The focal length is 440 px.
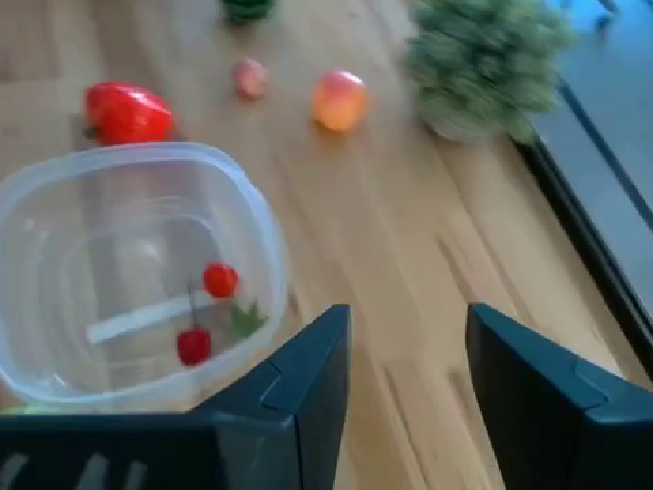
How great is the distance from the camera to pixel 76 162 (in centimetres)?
32.9

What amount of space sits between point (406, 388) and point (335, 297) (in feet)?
0.29

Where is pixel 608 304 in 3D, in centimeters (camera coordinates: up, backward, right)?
(-5.7, -39.9, 27.3)

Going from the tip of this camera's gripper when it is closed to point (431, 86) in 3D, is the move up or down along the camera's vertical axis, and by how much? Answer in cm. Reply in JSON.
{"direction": "up", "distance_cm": 15.3}

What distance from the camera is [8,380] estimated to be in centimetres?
27.9

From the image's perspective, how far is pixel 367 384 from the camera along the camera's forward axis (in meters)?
0.33

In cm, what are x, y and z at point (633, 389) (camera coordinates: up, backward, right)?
(-2.1, -6.0, 4.5)

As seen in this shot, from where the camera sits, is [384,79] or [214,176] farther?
[384,79]

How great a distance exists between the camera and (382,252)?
380 mm

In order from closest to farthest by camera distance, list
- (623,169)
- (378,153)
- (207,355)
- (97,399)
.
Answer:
(97,399) < (207,355) < (378,153) < (623,169)

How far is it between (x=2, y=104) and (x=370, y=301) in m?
0.33

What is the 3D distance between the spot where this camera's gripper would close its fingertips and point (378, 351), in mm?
242

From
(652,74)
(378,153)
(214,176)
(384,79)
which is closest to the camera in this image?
(214,176)

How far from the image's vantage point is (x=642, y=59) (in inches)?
90.99

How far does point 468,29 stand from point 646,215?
75.32 inches

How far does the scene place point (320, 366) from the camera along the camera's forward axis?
73mm

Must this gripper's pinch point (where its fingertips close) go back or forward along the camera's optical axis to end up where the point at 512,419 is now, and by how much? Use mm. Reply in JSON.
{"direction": "back", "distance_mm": 31}

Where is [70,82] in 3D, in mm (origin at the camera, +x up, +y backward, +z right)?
(138, -398, -216)

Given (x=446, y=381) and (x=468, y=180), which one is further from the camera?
(x=468, y=180)

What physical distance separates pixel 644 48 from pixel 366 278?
2929 millimetres

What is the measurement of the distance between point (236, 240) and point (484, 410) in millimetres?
290

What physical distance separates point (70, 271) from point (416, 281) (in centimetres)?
25.9

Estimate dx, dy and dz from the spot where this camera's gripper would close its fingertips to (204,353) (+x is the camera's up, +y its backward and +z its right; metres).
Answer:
(-0.054, -0.202, -0.104)

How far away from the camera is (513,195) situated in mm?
439

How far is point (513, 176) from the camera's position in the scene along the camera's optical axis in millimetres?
451

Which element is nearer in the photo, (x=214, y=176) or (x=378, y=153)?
(x=214, y=176)

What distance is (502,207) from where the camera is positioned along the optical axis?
429 mm
